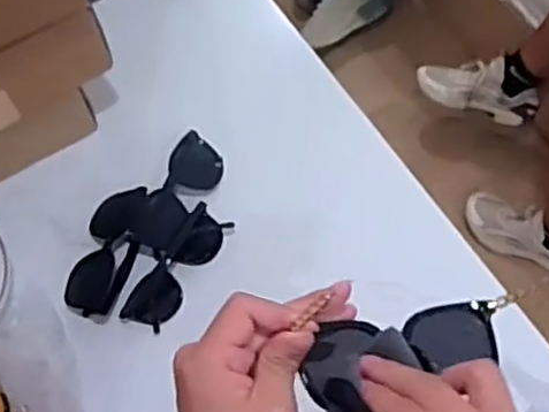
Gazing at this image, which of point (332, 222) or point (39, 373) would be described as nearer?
point (39, 373)

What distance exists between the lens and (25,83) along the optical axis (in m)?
0.758

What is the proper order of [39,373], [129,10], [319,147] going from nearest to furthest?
[39,373], [319,147], [129,10]

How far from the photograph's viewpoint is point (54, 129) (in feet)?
2.737

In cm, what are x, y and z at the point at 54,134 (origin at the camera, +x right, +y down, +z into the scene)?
(-23.7, -7.6, 83.8)

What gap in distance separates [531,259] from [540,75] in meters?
0.397

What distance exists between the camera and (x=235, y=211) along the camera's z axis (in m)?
0.806

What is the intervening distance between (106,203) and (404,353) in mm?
446

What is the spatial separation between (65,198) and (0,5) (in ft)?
0.764

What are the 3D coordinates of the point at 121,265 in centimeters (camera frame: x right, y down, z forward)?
(-15.5, 6.1, 77.4)

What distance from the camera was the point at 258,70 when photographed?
0.885 meters

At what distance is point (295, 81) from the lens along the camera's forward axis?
0.874m

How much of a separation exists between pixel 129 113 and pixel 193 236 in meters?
0.179

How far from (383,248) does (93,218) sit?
0.996 ft

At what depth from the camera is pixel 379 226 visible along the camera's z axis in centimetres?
80.1

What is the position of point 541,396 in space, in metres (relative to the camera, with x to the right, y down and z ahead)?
(0.248, 0.177, 0.697)

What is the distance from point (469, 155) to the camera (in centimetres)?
192.9

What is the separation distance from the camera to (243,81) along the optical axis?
34.70 inches

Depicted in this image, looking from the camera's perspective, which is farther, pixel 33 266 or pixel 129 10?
pixel 129 10

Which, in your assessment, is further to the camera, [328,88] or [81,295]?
[328,88]

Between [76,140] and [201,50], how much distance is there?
177 millimetres

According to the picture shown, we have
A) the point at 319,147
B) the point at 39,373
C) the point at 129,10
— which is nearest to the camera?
the point at 39,373

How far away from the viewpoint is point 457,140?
1.959 meters
